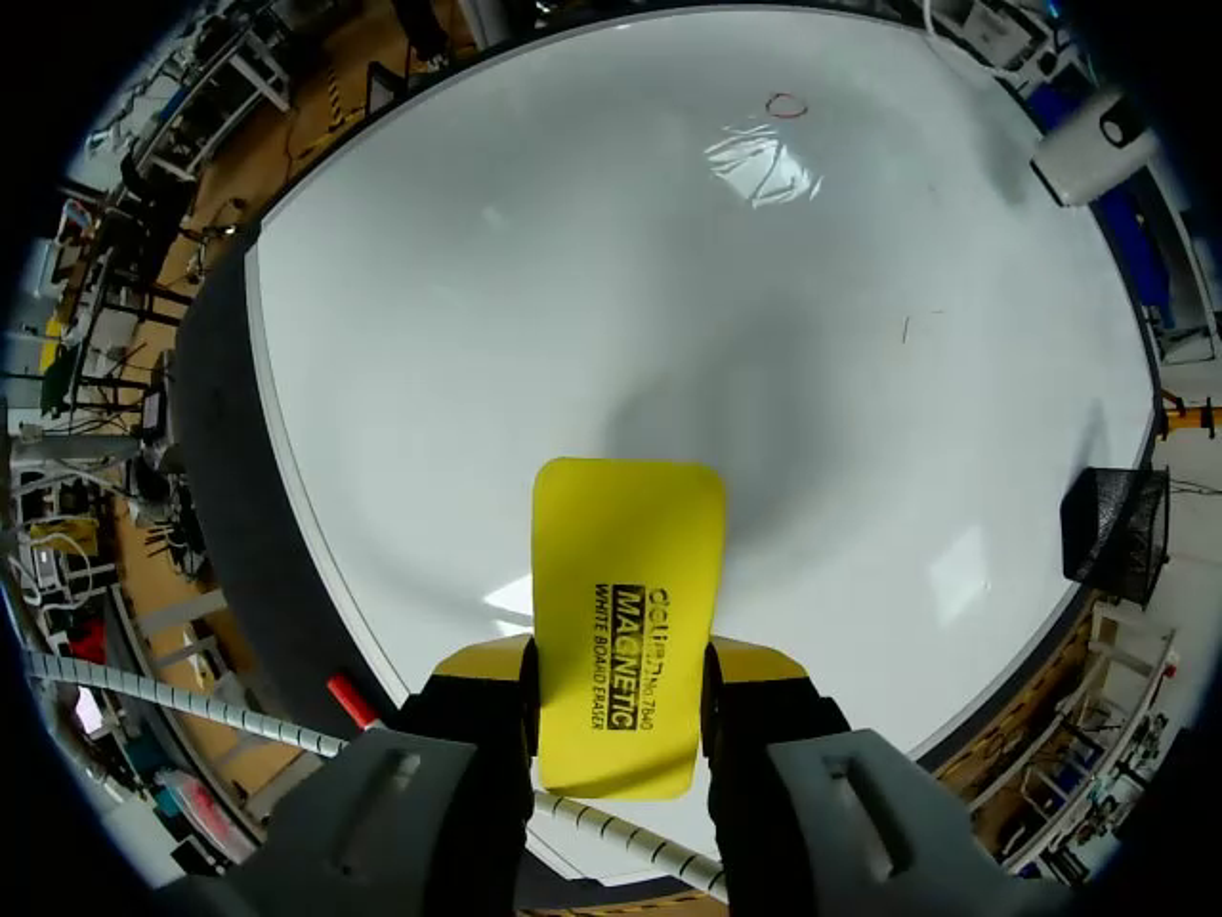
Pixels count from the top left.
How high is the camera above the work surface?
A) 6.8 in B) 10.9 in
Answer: A
